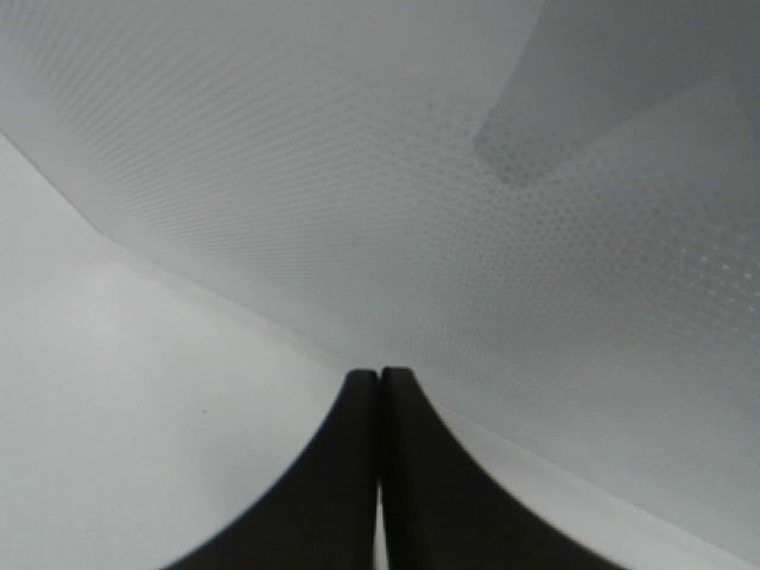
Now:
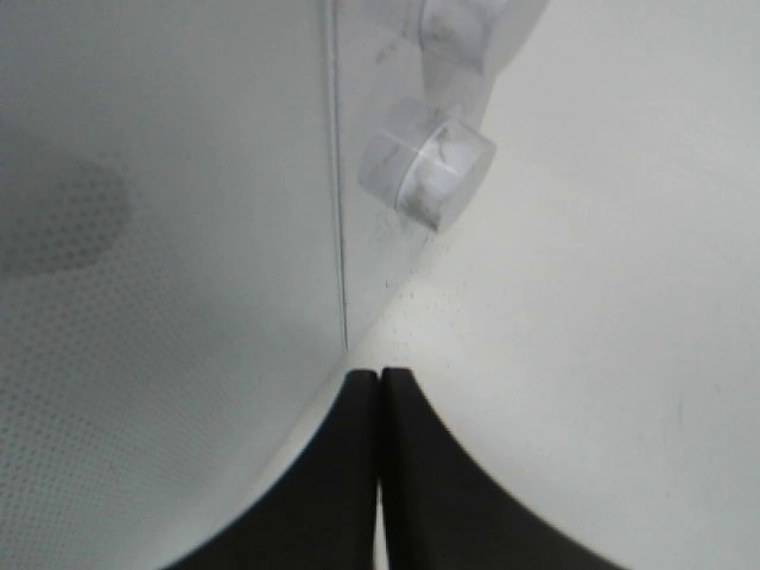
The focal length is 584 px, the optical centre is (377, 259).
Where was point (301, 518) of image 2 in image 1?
on the gripper
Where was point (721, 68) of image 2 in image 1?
out of view
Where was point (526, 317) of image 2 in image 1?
out of view
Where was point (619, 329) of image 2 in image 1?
out of view
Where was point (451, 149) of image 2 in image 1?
out of view
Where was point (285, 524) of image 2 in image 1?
on the gripper
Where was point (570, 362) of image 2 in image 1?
out of view
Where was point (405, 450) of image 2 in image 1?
on the gripper
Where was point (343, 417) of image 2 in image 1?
on the gripper
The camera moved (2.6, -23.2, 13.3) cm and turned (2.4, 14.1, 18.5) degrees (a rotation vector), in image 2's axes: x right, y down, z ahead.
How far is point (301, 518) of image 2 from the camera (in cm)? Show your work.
In image 1: it moves with the camera, so can't triangulate
Estimated depth ≈ 6.8 cm
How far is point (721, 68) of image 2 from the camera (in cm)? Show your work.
In image 1: out of view, so can't triangulate
Estimated depth ≈ 42.6 cm
